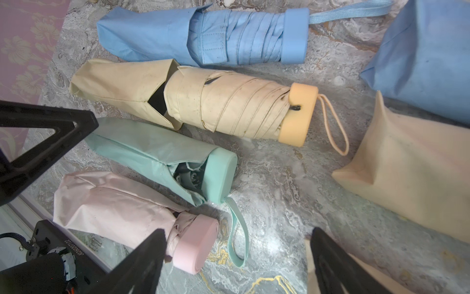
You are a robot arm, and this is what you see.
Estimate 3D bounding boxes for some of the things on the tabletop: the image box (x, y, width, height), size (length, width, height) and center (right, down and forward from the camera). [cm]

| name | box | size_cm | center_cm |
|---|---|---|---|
| beige folding umbrella | [69, 59, 280, 96] | [33.8, 6.5, 5.3] | [-5.6, -5.3, 19.5] |

